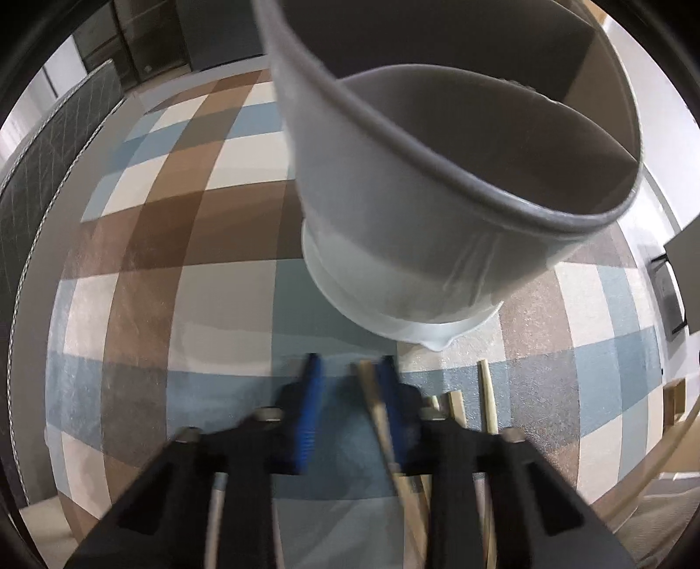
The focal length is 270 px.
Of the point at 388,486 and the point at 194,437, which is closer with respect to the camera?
the point at 194,437

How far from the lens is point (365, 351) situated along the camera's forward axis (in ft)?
0.43

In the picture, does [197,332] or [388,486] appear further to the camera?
[197,332]

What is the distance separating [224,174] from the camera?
0.17 m

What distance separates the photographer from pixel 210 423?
0.373ft

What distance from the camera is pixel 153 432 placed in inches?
4.26

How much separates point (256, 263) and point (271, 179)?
6.7cm

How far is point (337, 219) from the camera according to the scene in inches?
2.37

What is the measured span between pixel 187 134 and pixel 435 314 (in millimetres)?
277

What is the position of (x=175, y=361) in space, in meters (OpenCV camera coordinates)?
(-0.096, 0.035, 0.124)

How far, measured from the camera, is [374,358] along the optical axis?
0.424ft

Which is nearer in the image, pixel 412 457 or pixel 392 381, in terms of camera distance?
pixel 412 457

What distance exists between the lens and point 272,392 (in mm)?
122

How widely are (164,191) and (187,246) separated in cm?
7.1

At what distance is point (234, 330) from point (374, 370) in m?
0.07

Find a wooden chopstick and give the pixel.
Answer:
[379,412]

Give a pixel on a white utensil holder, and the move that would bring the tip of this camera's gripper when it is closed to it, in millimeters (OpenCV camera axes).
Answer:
[394,245], offset (10, -46, -74)

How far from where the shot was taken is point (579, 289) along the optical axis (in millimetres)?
148

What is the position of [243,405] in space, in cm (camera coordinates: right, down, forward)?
(-5.2, 5.3, 11.9)
